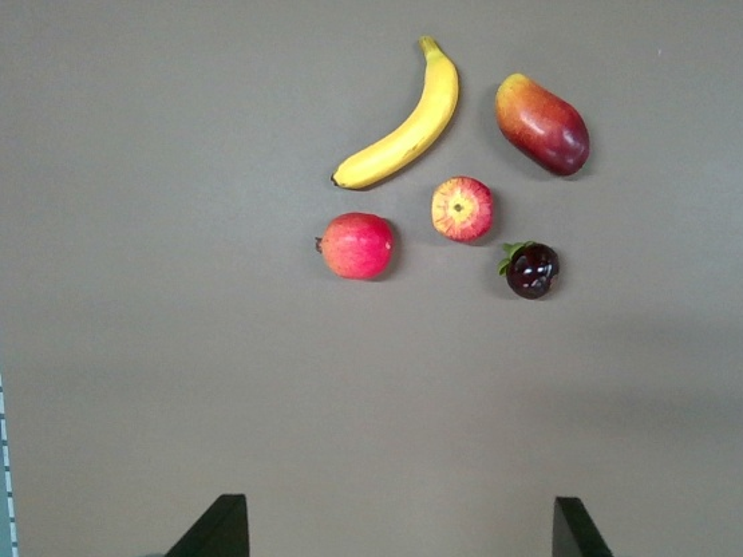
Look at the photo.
in gripper-cam coordinates, is the plain red round fruit seen at (356, 245) an up move or a down move?
up
What is the Euclidean distance from the gripper fingertips to the dark purple round fruit seen at (532, 269)? (Unit: m)
0.422
Which way must you shift to be aligned with the plain red round fruit seen at (356, 245): left or right?
left
How far ahead of the fingertips is the plain red round fruit seen at (356, 245), measured along the gripper's pointing direction? (Unit: m)
0.405
